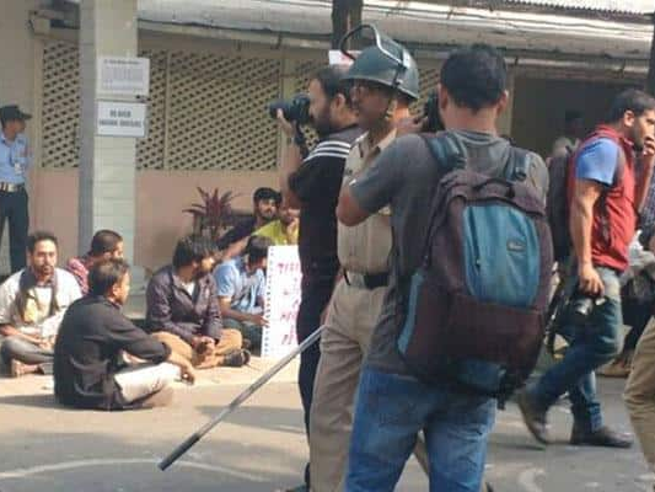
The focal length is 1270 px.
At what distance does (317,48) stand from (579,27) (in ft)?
11.0

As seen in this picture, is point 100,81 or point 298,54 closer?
point 100,81

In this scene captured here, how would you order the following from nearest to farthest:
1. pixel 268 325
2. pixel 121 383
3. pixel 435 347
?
pixel 435 347 → pixel 121 383 → pixel 268 325

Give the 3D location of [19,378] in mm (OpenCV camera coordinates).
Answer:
(-1945, 834, 7966)

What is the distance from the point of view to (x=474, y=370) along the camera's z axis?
140 inches

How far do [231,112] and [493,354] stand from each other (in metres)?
9.74

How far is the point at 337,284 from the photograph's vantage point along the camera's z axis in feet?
16.1

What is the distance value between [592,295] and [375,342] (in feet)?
9.23

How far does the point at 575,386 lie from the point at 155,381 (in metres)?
2.36

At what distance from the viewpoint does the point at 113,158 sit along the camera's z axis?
10489mm

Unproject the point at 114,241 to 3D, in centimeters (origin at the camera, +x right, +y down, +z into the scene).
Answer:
(-143, -3, 851)

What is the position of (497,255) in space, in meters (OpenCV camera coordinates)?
(0.46, 0.02, 3.45)

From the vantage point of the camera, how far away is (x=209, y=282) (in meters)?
8.78

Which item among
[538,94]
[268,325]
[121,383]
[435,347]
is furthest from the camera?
[538,94]

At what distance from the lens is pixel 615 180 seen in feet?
21.0

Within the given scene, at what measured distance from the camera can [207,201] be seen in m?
12.3

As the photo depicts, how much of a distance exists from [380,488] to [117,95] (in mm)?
7056

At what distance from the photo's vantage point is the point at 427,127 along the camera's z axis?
171 inches

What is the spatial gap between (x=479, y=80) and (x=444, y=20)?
10.1 meters

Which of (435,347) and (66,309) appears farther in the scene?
(66,309)

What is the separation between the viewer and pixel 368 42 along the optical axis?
30.8 ft

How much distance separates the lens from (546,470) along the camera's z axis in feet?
20.6
